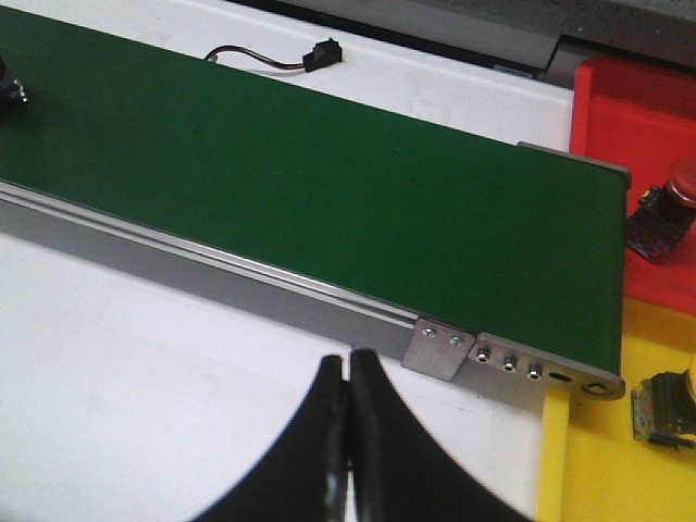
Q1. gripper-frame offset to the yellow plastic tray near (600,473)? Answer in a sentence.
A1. For the tool tip to get to the yellow plastic tray, move it 5.8 in to the right, 6.5 in down and 6.1 in forward.

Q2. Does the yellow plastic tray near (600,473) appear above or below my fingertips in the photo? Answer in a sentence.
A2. The yellow plastic tray near (600,473) appears below the fingertips in the photo.

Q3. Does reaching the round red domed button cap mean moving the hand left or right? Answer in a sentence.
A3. Relative to the end effector, the round red domed button cap falls on the right.

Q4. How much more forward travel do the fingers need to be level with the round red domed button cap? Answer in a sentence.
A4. Projected onto the approach axis, the distance from the fingertips to the round red domed button cap comes to 10.1 in.

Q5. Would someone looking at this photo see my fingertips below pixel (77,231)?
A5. Yes.

